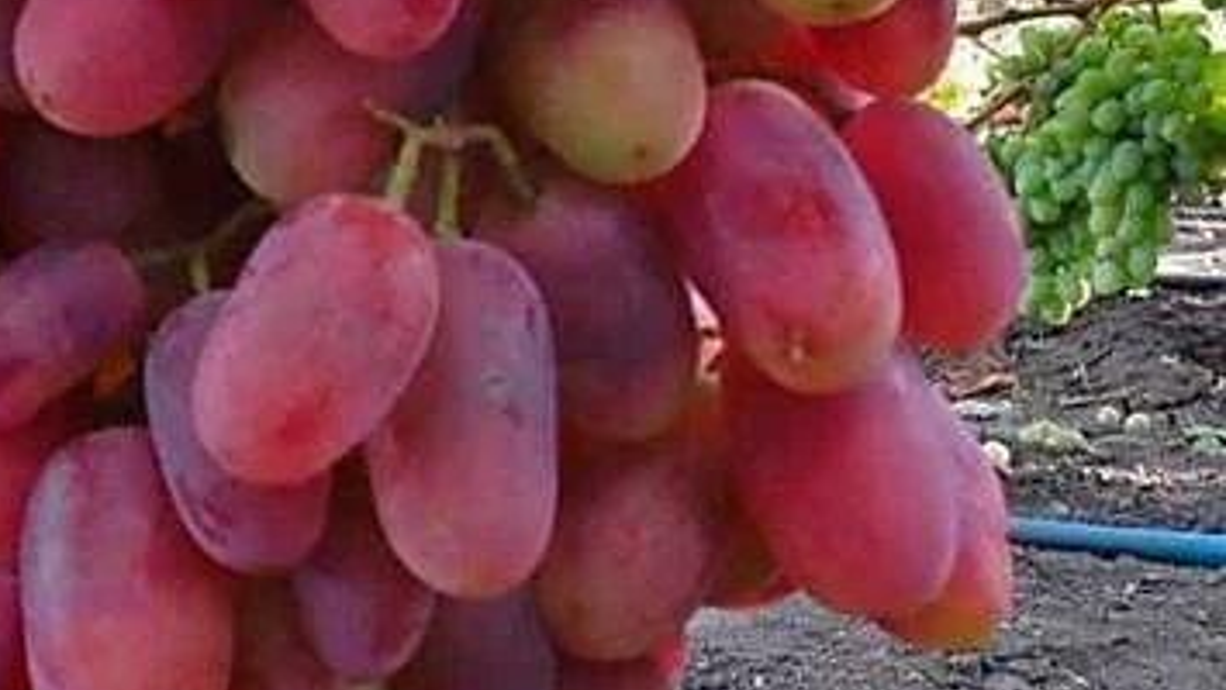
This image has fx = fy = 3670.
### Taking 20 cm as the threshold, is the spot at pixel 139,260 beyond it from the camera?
Yes

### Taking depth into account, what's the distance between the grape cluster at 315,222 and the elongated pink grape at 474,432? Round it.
~3 cm

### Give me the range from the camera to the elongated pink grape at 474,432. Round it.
~40 cm

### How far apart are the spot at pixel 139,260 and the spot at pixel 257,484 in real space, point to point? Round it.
~3 cm

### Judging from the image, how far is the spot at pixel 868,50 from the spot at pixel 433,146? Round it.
~6 cm

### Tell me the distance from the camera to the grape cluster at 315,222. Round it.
~40 cm

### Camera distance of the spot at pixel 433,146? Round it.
~41 cm

